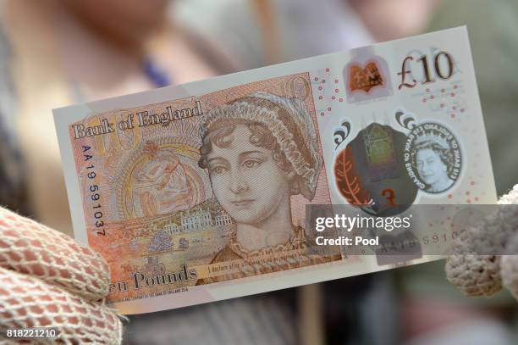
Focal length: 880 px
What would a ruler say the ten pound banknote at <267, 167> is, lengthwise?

~131 millimetres

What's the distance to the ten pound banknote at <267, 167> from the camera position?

~272 millimetres

